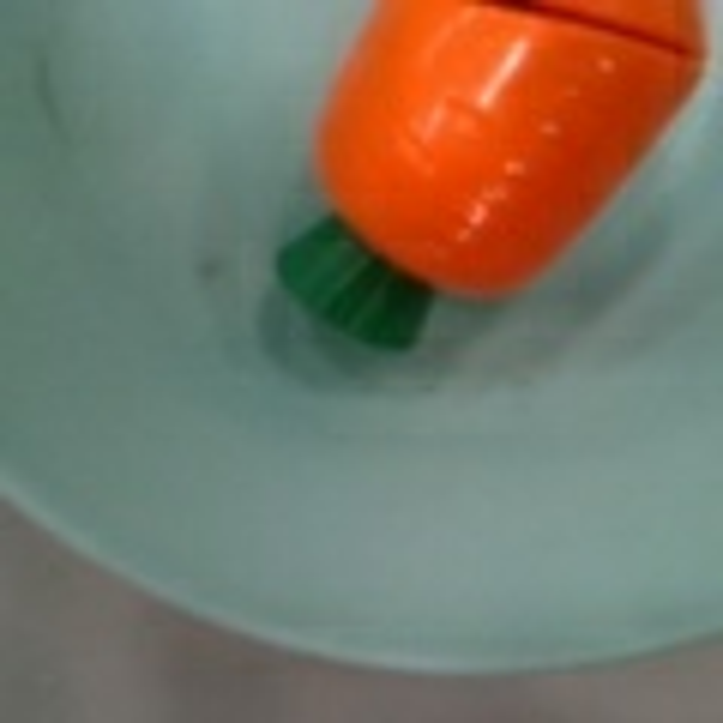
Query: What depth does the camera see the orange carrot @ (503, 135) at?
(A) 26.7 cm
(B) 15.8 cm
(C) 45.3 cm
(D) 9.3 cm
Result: D
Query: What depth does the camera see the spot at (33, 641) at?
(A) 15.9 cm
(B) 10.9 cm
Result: A
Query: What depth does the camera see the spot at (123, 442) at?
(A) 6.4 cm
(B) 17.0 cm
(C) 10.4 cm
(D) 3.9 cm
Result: C
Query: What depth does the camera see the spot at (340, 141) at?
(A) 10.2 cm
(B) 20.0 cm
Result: A
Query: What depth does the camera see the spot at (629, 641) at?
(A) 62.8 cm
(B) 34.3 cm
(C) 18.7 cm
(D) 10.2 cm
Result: D
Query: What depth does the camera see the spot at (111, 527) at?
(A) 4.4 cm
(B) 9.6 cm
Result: B
